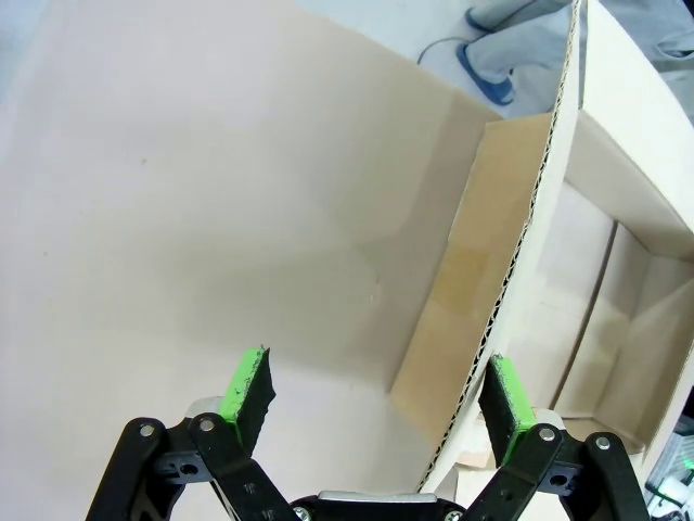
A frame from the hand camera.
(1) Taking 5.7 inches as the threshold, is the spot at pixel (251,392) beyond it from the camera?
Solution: No.
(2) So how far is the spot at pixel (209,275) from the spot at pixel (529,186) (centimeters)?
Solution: That's roughly 22.8 centimeters.
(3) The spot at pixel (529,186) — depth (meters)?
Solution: Its depth is about 0.243 meters.
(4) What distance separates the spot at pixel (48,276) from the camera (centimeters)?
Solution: Somewhere near 22.2 centimeters.
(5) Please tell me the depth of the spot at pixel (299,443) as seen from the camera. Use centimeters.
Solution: Looks like 30.8 centimeters.
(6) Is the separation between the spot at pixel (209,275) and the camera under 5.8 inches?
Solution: No.
